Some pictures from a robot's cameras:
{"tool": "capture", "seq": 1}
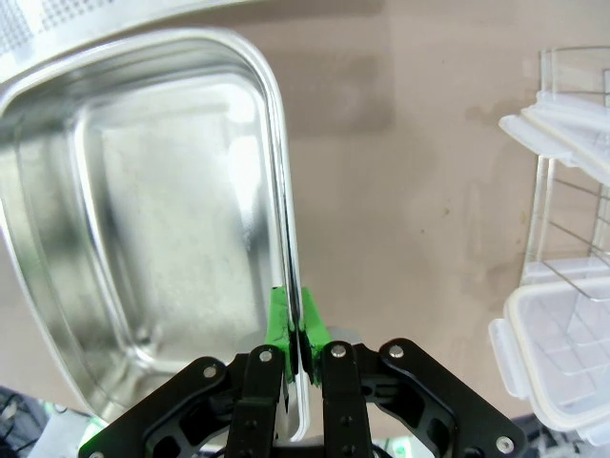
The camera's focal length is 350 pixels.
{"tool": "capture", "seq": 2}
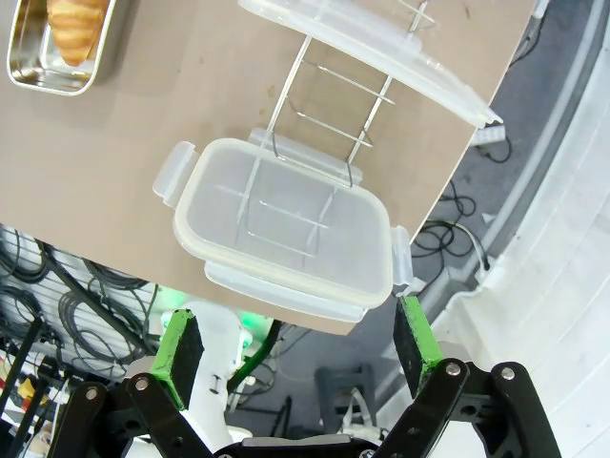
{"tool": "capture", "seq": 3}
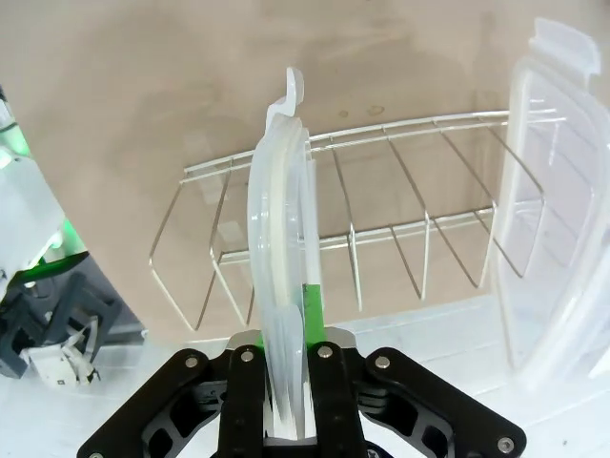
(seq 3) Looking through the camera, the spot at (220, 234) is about 289 mm away.
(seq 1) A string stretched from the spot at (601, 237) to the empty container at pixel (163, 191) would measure 438 mm.
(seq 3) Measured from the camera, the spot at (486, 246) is 300 mm away.
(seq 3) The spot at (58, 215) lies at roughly 415 mm from the camera.
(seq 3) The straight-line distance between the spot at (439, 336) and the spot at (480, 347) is 181 mm.
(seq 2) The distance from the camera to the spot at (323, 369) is 1891 mm.
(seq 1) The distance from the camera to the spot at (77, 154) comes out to 263 mm.
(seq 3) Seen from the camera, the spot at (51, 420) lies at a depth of 1420 mm.
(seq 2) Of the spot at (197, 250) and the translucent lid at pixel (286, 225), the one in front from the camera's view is the spot at (197, 250).
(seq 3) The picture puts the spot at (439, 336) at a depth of 1351 mm.
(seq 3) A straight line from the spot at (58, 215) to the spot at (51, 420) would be 1866 mm long.
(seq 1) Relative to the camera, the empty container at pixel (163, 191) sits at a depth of 277 mm.
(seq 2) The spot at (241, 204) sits 269 mm from the camera.
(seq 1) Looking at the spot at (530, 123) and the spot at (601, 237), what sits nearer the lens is the spot at (530, 123).
